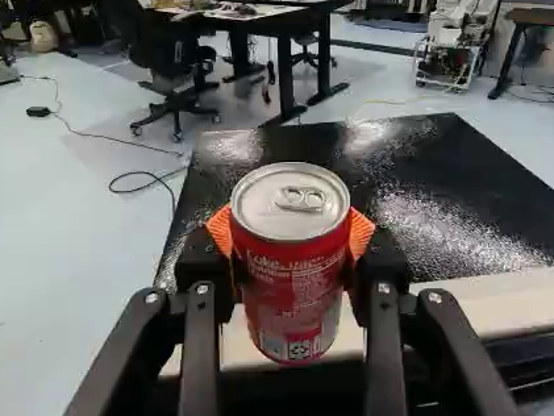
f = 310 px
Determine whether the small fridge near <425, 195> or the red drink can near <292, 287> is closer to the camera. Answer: the red drink can
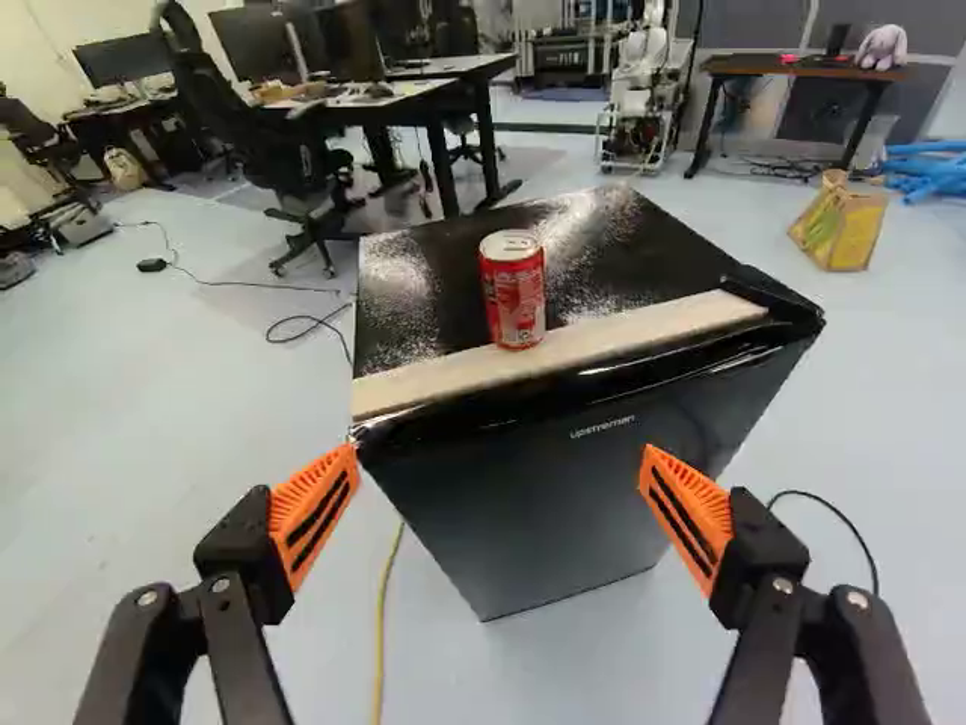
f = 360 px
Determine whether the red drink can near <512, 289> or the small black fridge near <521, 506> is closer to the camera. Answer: the red drink can
